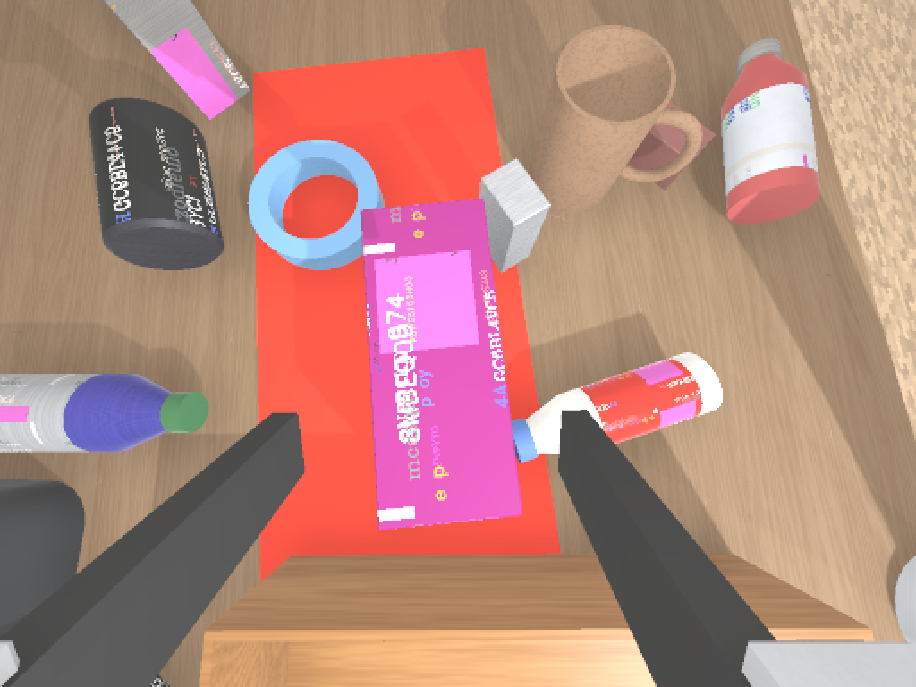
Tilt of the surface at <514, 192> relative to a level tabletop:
0 deg
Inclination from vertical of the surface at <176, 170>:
36 deg
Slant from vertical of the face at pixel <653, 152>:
0 deg
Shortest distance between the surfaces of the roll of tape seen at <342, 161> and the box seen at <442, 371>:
3 centimetres
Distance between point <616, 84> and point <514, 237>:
15 centimetres
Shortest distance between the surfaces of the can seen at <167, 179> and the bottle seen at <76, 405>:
9 centimetres
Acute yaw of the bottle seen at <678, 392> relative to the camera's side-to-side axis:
18 deg
